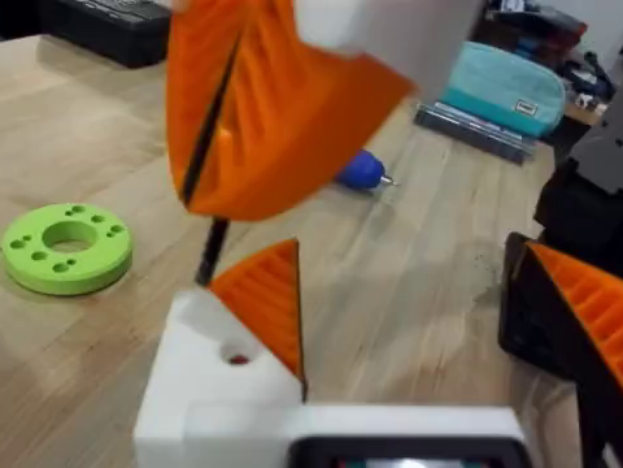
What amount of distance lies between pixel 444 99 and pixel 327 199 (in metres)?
0.378

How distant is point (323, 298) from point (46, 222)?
0.228 m

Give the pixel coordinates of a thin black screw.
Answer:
[212, 247]

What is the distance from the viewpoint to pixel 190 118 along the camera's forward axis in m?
0.125

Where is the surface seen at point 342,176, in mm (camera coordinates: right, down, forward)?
(35, -67, 551)

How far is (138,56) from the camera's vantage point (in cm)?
66.0

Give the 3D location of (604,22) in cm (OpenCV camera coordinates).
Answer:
(113.7, -81.9, 187.2)

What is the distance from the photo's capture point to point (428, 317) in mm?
422

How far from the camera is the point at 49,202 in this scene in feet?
1.336

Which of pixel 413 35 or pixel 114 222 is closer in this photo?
pixel 413 35

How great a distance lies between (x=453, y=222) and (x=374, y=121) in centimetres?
49.7

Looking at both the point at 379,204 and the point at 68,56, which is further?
the point at 68,56

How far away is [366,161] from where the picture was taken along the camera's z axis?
540 mm

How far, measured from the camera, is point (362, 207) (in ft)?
1.772

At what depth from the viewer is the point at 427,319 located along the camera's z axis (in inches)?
16.53

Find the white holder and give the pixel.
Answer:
(208,390)

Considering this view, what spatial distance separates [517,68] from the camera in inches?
30.39

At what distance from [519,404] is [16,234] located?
40.2 centimetres

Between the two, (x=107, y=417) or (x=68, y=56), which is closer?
(x=107, y=417)
